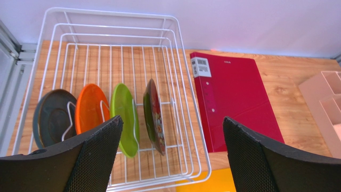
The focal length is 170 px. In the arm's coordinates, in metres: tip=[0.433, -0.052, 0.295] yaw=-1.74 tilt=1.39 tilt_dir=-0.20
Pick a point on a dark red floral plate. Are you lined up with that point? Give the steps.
Dark red floral plate: at (153, 115)
Spot straight below the gripper: (148, 165)
Offset right in the image ≈ -0.005 m (measured in the arm's xy plane; from this camera angle, the point appears right of the landing spot)
Offset up in the image ≈ 0.060 m
Image right, in the arm's axes = (cos(yaw), sin(yaw)) = (cos(-1.74), sin(-1.74)) = (-0.168, -0.986)
Image up, in the arm's axes = (-sin(yaw), cos(yaw)) = (0.986, -0.168)
Move = offset right * image right + offset up * image up = -0.005 * (-0.168, -0.986) + 0.060 * (0.986, -0.168) = (0.060, -0.005) m
Goal = tip + move = (0.433, -0.052) + (0.060, -0.005) = (0.493, -0.057) m
Length of the move = sqrt(0.060^2 + (-0.005)^2) = 0.060 m
Lined up (within 0.02 m)? 0.060 >= 0.02, so no
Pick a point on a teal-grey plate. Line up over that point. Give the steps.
Teal-grey plate: at (54, 118)
Spot straight below the gripper: (148, 165)
Offset right in the image ≈ -0.177 m
Offset up in the image ≈ 0.058 m
Image right, in the arm's axes = (cos(yaw), sin(yaw)) = (cos(-1.74), sin(-1.74)) = (-0.168, -0.986)
Image up, in the arm's axes = (-sin(yaw), cos(yaw)) = (0.986, -0.168)
Move = offset right * image right + offset up * image up = -0.177 * (-0.168, -0.986) + 0.058 * (0.986, -0.168) = (0.087, 0.165) m
Goal = tip + move = (0.433, -0.052) + (0.087, 0.165) = (0.520, 0.113) m
Length of the move = sqrt(0.087^2 + 0.165^2) = 0.187 m
Lined up before moving (within 0.02 m)? 0.187 >= 0.02, so no
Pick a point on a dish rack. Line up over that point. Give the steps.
Dish rack: at (112, 13)
Spot straight below the gripper: (148, 165)
Offset right in the image ≈ -0.124 m
Offset up in the image ≈ 0.327 m
Image right, in the arm's axes = (cos(yaw), sin(yaw)) = (cos(-1.74), sin(-1.74)) = (-0.168, -0.986)
Image up, in the arm's axes = (-sin(yaw), cos(yaw)) = (0.986, -0.168)
Move = offset right * image right + offset up * image up = -0.124 * (-0.168, -0.986) + 0.327 * (0.986, -0.168) = (0.343, 0.067) m
Goal = tip + move = (0.433, -0.052) + (0.343, 0.067) = (0.776, 0.015) m
Length of the move = sqrt(0.343^2 + 0.067^2) = 0.349 m
Lined up before moving (within 0.02 m)? 0.349 >= 0.02, so no
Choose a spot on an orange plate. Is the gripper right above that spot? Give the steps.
Orange plate: at (90, 107)
Spot straight below the gripper: (148, 165)
Offset right in the image ≈ -0.124 m
Offset up in the image ≈ 0.084 m
Image right, in the arm's axes = (cos(yaw), sin(yaw)) = (cos(-1.74), sin(-1.74)) = (-0.168, -0.986)
Image up, in the arm's axes = (-sin(yaw), cos(yaw)) = (0.986, -0.168)
Move = offset right * image right + offset up * image up = -0.124 * (-0.168, -0.986) + 0.084 * (0.986, -0.168) = (0.104, 0.108) m
Goal = tip + move = (0.433, -0.052) + (0.104, 0.108) = (0.537, 0.056) m
Length of the move = sqrt(0.104^2 + 0.108^2) = 0.150 m
Lined up (within 0.02 m)? 0.150 >= 0.02, so no
